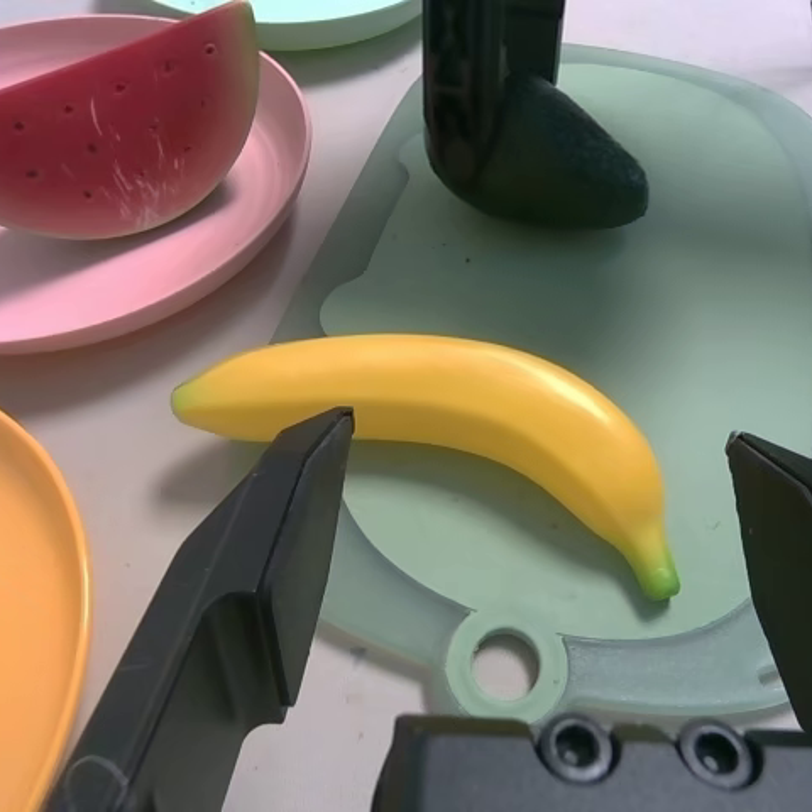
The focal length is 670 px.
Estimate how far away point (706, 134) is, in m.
0.336
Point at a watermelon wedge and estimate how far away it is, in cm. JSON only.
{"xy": [100, 148], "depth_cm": 23.7}
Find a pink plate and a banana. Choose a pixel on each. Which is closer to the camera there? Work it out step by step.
Pink plate: at (21, 291), depth ≈ 24.9 cm
Banana: at (494, 401), depth ≈ 20.0 cm
Depths: 20.0 < 24.9
Answer: banana
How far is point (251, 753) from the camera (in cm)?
17.4
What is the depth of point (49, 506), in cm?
19.4
